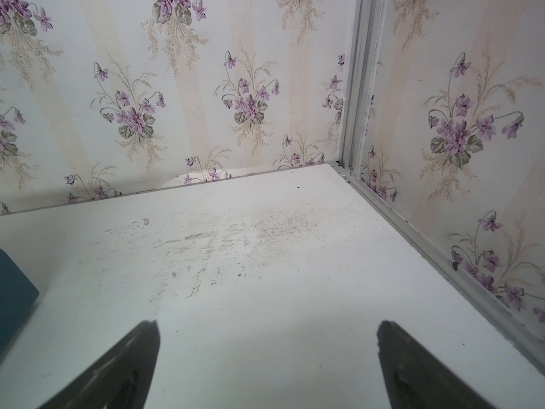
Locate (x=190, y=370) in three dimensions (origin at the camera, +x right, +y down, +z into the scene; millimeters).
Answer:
(-69, 130, 190)

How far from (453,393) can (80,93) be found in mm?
547

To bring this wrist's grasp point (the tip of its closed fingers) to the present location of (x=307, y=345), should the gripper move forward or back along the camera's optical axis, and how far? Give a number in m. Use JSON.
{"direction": "forward", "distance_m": 0.110}

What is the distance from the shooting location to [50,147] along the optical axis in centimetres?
41.0

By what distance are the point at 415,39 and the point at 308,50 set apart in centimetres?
17.7

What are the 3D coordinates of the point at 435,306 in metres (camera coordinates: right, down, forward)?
(0.160, 0.093, 0.234)

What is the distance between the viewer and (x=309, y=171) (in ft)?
1.571

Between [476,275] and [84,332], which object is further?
[476,275]

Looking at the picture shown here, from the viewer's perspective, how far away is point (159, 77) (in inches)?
15.79

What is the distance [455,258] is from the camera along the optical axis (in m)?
0.350

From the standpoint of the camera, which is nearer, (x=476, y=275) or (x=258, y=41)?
(x=476, y=275)

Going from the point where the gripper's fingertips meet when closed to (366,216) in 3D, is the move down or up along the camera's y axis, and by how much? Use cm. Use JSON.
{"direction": "up", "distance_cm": 3.3}

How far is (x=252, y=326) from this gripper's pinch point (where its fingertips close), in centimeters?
13.9

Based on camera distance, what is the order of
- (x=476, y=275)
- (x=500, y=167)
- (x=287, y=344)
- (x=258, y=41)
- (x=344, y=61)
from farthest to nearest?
(x=344, y=61) → (x=258, y=41) → (x=476, y=275) → (x=500, y=167) → (x=287, y=344)

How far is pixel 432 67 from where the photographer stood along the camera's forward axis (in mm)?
346

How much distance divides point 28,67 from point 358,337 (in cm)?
58.2

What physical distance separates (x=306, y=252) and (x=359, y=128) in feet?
1.134

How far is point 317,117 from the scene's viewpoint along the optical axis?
20.23 inches

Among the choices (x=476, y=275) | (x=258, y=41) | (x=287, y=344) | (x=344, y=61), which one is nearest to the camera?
(x=287, y=344)

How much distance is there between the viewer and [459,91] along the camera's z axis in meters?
0.316

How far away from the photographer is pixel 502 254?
294mm

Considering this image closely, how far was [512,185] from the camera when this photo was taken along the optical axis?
10.86 inches

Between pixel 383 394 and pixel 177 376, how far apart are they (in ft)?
0.531

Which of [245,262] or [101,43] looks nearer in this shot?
[245,262]

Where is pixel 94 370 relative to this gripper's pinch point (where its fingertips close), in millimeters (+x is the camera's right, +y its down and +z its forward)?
(-48, -5, -31)

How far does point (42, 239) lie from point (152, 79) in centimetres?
30.1

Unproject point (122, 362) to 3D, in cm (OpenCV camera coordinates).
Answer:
(-4.8, 4.7, 7.1)
